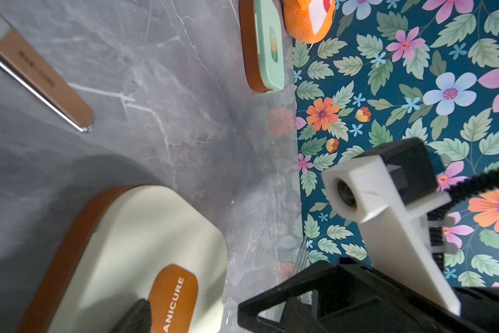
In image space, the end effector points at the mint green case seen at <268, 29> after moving up.
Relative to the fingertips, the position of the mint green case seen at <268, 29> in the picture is higher.
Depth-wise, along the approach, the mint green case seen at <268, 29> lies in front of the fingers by 25 centimetres.
